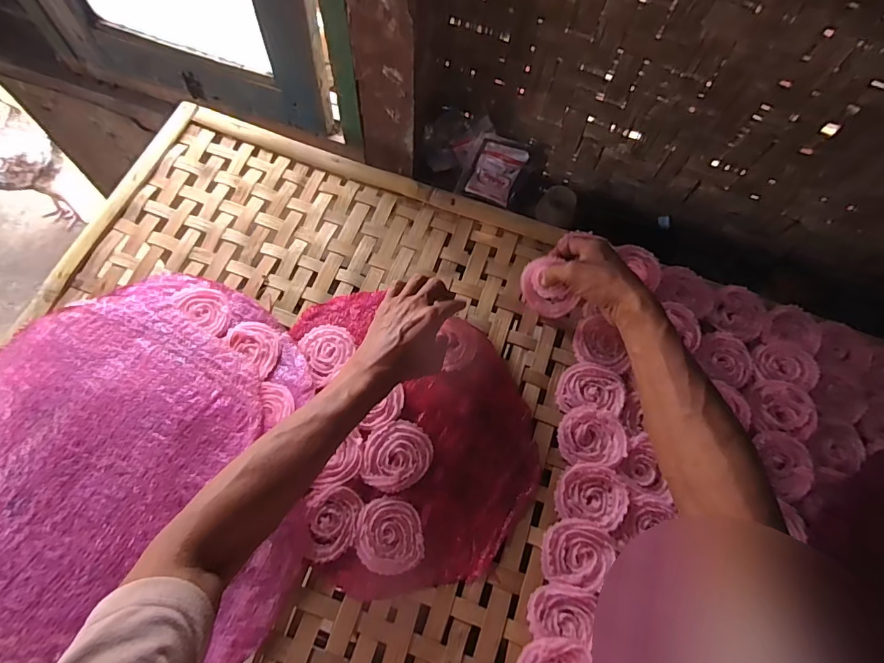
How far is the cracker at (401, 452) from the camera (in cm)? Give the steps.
Edge pixels: (397, 420), (397, 492)
Physical span ~ 8.0 cm
Apparent span = 492 - 420 = 72 px
Focal length ~ 460 px
Distance from the camera = focal length * physical span / apparent span = 460 * 8.0 / 72 = 51.1 cm
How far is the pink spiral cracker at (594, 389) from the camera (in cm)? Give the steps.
Edge pixels: (555, 391), (626, 391)
Physical span ~ 8.5 cm
Apparent span = 626 - 555 = 71 px
Distance from the camera = focal length * physical span / apparent span = 460 * 8.5 / 71 = 55.1 cm
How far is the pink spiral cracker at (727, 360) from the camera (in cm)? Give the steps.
Edge pixels: (697, 349), (752, 374)
Physical span ~ 7.5 cm
Apparent span = sqrt((752 - 697)**2 + (374 - 349)**2) = 60 px
Distance from the camera = focal length * physical span / apparent span = 460 * 7.5 / 60 = 57.5 cm
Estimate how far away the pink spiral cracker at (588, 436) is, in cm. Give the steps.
Edge pixels: (557, 436), (627, 436)
Physical span ~ 8.0 cm
Apparent span = 627 - 557 = 70 px
Distance from the camera = focal length * physical span / apparent span = 460 * 8.0 / 70 = 52.6 cm
